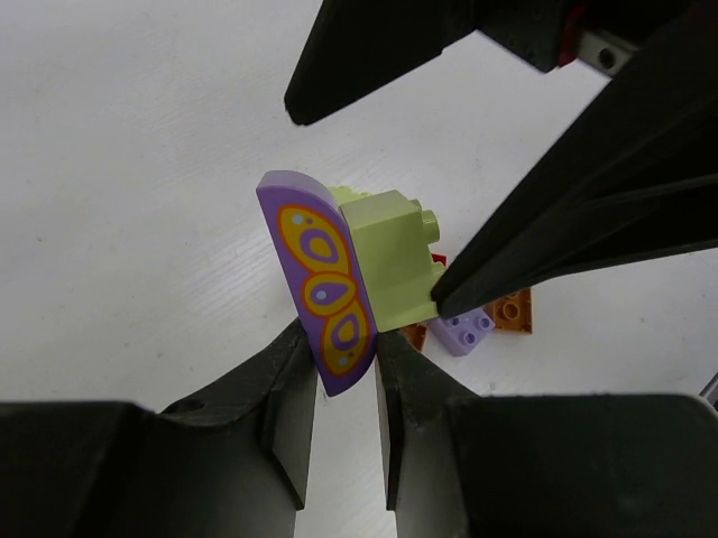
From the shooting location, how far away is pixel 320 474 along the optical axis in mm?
270

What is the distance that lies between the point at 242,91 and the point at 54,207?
5.94 inches

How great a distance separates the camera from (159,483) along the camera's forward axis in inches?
1.70

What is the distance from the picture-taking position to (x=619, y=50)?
124mm

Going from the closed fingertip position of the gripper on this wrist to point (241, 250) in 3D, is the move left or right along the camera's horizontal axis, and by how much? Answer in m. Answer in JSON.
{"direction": "left", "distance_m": 0.075}

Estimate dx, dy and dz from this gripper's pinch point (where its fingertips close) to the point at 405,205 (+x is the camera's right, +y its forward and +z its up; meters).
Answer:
(0.018, -0.026, 0.036)

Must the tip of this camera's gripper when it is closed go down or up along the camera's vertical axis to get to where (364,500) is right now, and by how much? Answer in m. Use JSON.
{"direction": "down", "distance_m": 0.124}

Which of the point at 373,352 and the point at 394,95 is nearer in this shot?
the point at 373,352

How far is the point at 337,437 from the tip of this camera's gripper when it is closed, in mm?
155

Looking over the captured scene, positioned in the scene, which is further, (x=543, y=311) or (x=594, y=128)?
(x=543, y=311)

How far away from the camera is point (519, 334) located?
31.7 cm

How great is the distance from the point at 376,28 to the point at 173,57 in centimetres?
24.1

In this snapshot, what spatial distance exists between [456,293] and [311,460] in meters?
0.209

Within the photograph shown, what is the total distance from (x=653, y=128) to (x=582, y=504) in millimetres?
69

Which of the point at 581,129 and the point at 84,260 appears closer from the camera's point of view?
the point at 581,129

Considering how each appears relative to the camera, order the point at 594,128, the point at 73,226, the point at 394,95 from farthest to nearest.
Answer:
the point at 394,95
the point at 73,226
the point at 594,128

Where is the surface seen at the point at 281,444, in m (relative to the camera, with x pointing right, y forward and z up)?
(-0.016, 0.085, -0.033)

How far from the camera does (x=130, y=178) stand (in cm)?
29.0

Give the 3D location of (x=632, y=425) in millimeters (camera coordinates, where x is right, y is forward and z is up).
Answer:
(20, 32, -11)

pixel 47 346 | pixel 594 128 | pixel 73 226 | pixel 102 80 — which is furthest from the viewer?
pixel 102 80

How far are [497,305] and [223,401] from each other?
27.3 centimetres

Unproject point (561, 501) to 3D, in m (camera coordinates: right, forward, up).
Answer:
(0.013, 0.029, -0.015)

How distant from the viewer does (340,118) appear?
0.339 m

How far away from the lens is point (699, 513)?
0.094 ft

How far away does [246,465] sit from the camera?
6.1 centimetres

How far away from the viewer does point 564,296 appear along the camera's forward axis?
1.128ft

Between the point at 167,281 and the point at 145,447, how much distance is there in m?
0.260
